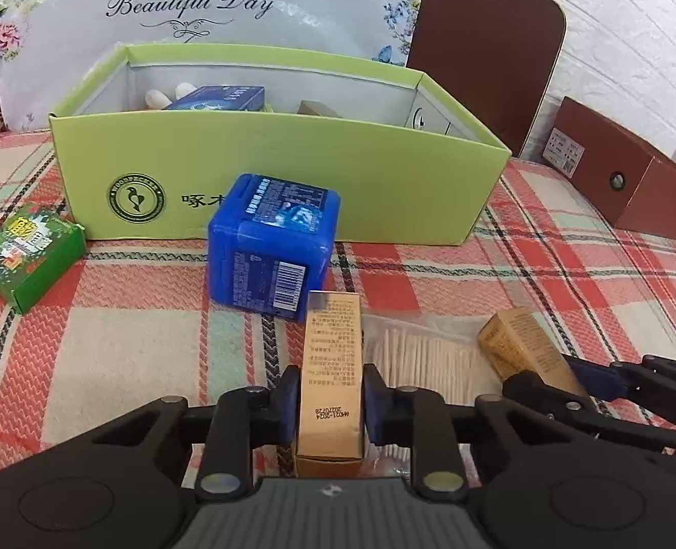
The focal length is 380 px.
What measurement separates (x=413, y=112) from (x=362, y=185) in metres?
0.17

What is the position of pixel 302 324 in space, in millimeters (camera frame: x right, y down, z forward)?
(-19, 26, 198)

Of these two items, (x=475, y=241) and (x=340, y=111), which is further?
(x=340, y=111)

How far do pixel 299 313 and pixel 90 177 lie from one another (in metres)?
0.14

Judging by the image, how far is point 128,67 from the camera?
251mm

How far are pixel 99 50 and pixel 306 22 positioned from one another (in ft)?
0.73

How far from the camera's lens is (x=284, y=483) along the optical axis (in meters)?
0.06

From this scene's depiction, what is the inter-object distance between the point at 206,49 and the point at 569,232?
15.54 inches

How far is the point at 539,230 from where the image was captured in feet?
1.10

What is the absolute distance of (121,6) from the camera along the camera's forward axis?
0.26 meters

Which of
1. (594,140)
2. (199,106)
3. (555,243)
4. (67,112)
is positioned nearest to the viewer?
(67,112)

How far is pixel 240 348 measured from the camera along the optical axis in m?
0.18

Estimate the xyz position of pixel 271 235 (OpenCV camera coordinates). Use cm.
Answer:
(-2.9, -1.7, 16.4)

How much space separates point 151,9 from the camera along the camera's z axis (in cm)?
27.6

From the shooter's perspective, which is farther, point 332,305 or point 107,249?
point 107,249

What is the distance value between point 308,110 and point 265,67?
2.20 inches

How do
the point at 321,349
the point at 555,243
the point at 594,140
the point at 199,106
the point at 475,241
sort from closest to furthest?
1. the point at 321,349
2. the point at 199,106
3. the point at 475,241
4. the point at 555,243
5. the point at 594,140

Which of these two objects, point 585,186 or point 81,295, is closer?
point 81,295

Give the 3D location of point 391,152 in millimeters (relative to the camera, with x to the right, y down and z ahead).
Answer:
(30, -70, 208)

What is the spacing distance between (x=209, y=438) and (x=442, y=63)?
0.44 metres

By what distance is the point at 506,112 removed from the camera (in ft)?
1.43

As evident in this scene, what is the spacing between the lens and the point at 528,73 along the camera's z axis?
1.308 ft

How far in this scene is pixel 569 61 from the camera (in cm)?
41.1
